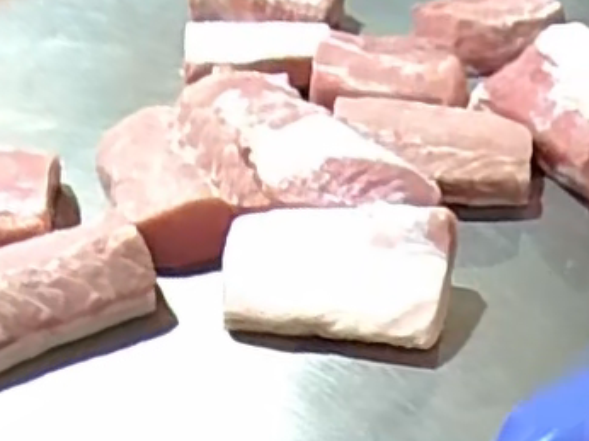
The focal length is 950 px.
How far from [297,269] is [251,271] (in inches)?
1.52

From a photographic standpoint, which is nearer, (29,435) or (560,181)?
(29,435)

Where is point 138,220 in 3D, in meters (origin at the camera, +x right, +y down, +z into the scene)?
(-0.133, 0.000, 0.820)

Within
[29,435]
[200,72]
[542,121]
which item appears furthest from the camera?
[200,72]

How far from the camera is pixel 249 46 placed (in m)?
1.110

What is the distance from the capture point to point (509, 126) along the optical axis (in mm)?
924

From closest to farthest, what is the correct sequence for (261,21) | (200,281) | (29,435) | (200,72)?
1. (29,435)
2. (200,281)
3. (200,72)
4. (261,21)

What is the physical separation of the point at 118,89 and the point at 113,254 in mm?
382

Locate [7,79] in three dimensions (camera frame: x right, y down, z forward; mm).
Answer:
(-333, -163, 1134)

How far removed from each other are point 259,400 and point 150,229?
0.587 ft

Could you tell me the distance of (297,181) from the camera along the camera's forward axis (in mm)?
838

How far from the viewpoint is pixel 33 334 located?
0.742 m

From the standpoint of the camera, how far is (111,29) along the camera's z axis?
124.3cm

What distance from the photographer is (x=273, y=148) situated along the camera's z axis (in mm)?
880

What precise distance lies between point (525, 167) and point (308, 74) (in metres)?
0.260

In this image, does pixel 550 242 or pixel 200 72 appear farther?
pixel 200 72

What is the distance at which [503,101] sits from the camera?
953 millimetres

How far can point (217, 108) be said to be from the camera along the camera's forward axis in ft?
3.115

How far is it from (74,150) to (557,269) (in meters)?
0.522

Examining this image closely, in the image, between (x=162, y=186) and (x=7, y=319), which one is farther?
(x=162, y=186)

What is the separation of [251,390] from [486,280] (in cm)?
23.1

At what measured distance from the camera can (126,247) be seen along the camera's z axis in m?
0.764

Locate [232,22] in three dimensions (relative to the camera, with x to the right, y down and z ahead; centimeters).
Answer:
(-7.0, -22.4, 110.3)
